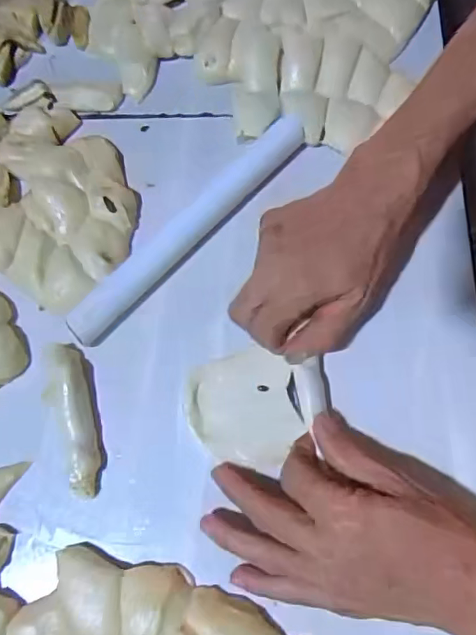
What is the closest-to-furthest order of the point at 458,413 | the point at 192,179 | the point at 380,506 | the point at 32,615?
the point at 380,506
the point at 32,615
the point at 458,413
the point at 192,179

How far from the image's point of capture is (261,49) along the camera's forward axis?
418 millimetres

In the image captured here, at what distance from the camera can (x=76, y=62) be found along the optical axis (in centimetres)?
43.5

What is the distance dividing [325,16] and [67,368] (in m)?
0.360

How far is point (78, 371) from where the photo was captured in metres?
0.346

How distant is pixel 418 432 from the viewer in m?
0.359

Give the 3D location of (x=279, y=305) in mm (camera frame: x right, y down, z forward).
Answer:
(26, -8, 316)

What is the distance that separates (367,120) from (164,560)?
355mm

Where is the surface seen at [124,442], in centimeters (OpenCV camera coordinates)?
(-7.8, 8.6, 34.6)

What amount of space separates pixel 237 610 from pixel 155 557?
60 millimetres

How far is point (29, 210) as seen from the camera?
38.6cm

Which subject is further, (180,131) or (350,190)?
(180,131)

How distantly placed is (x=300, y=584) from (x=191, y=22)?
1.398ft

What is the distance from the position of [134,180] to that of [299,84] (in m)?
0.153

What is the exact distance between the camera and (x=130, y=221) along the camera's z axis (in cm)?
38.6

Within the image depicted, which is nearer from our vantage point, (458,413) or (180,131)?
(458,413)

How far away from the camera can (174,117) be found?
1.393 feet

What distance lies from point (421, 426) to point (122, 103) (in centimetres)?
35.1

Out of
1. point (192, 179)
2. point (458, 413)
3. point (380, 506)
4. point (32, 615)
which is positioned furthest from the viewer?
point (192, 179)

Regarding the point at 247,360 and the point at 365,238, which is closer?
the point at 365,238

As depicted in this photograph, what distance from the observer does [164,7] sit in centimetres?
44.0

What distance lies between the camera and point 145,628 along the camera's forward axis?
297 mm

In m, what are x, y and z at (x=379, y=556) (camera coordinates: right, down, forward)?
(0.072, 0.123, 0.262)
